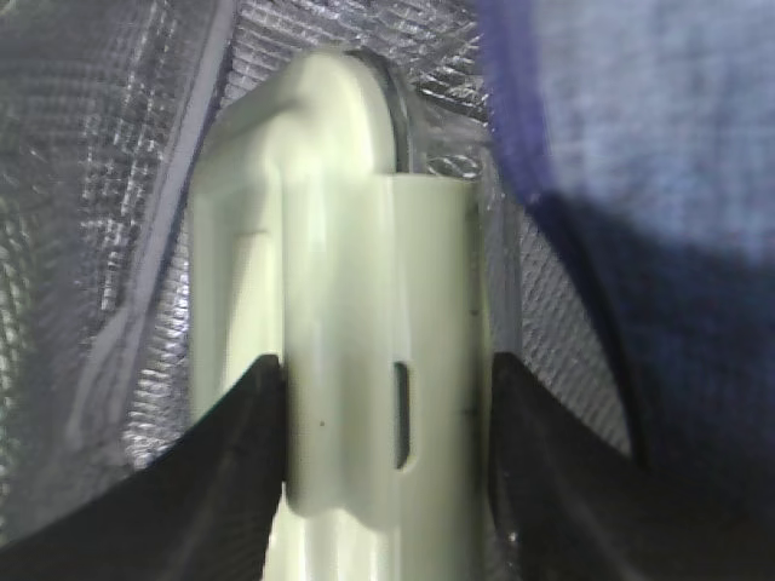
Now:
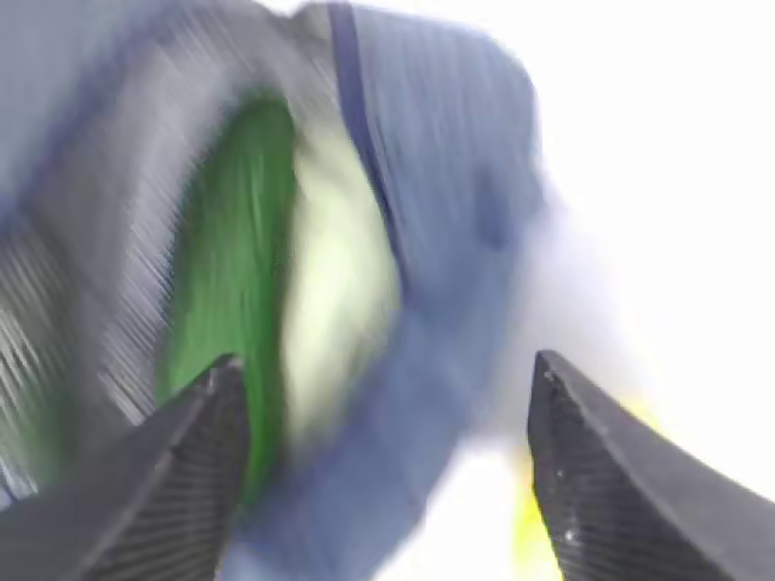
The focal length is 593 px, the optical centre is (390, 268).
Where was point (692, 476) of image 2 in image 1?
on the gripper
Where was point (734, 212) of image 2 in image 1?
out of view
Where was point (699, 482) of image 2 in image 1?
on the gripper
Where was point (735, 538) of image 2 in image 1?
on the gripper
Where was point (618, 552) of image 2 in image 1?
on the gripper
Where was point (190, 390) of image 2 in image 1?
on the gripper
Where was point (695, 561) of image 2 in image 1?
on the gripper
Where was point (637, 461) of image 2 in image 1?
on the gripper
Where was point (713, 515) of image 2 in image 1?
on the gripper
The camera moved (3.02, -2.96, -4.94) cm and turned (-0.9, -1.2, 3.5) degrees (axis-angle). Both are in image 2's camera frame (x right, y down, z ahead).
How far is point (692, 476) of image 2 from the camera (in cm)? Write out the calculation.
In image 1: it moves with the camera, so can't triangulate
Depth by eye: about 7.6 cm
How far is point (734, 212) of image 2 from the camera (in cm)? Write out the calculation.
In image 1: out of view, so can't triangulate
Depth by eye: about 17.6 cm
